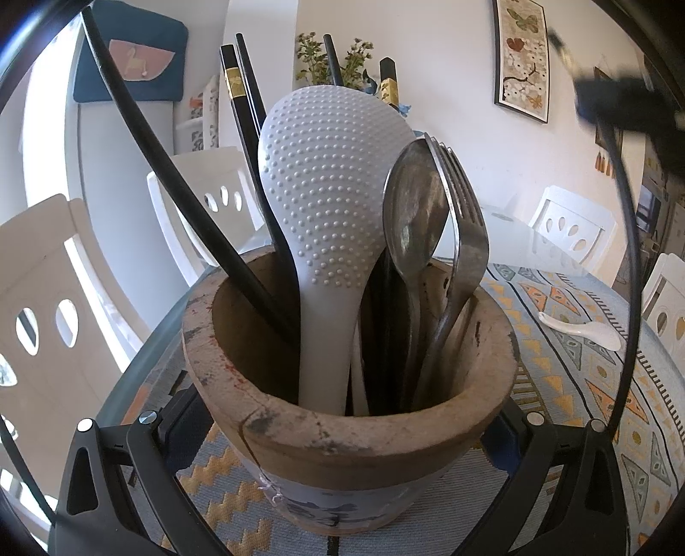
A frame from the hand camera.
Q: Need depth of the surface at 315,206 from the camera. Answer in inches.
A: approx. 3.2 inches
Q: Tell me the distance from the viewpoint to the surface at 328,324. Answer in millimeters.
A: approx. 88 millimeters
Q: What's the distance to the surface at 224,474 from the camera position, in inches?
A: approx. 4.7 inches
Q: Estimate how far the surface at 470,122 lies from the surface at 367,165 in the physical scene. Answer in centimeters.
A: approx. 100.2 centimeters
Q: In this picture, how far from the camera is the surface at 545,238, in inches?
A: approx. 25.3 inches
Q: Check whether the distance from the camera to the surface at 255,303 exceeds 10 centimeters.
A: no
